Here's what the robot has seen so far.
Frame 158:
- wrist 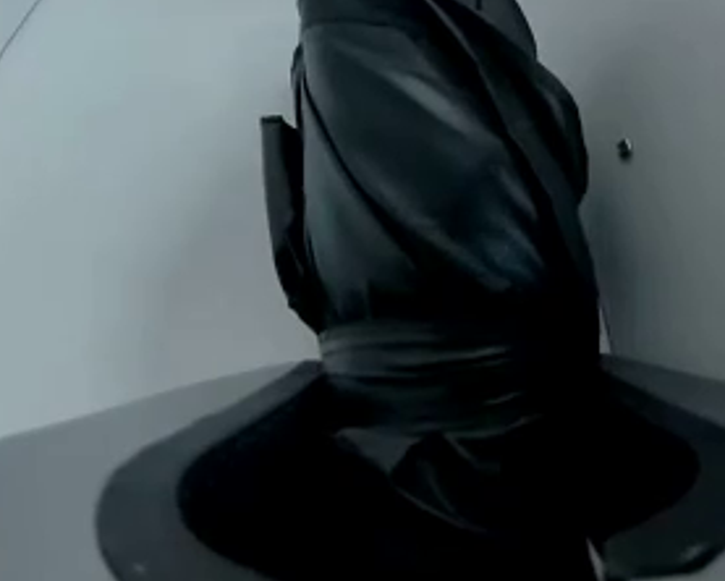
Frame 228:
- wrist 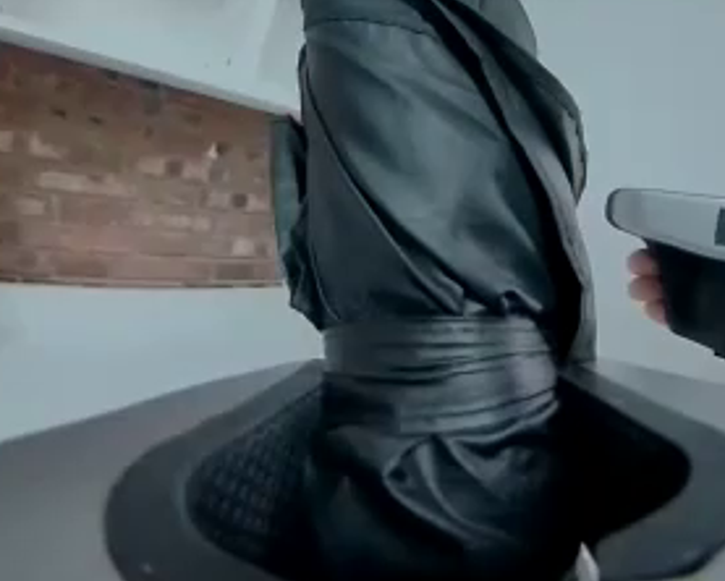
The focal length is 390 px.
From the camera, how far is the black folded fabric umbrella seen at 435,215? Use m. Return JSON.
{"estimate_m": 0.083}
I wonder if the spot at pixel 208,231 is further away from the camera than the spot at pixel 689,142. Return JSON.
{"estimate": true}
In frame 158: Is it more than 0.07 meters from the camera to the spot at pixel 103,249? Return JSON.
{"estimate": true}
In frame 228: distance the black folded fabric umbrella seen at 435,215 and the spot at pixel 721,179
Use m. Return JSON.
{"estimate_m": 0.822}
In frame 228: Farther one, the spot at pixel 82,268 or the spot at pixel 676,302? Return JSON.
{"estimate": "spot at pixel 82,268"}
